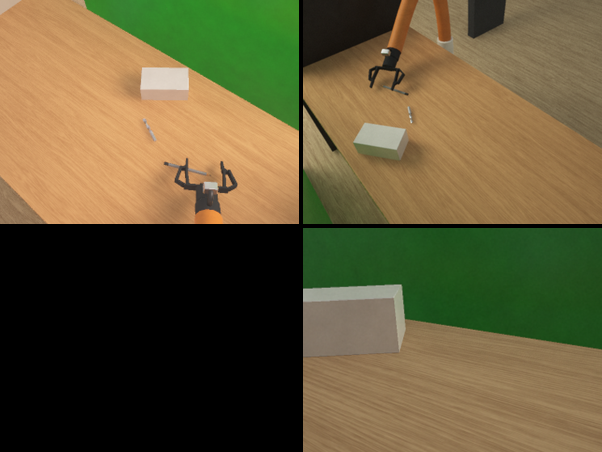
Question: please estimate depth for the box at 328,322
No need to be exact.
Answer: Roughly 14 inches

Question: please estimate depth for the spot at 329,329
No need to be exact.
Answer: Roughly 14 inches

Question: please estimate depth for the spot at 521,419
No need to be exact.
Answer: Roughly 9 inches

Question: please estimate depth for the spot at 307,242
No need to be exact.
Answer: Roughly 37 inches

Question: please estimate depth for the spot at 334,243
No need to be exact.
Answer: Roughly 34 inches

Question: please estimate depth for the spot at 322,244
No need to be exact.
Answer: Roughly 35 inches

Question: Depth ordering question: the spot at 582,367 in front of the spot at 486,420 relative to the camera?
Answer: No

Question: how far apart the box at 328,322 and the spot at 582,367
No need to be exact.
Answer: Roughly 11 inches

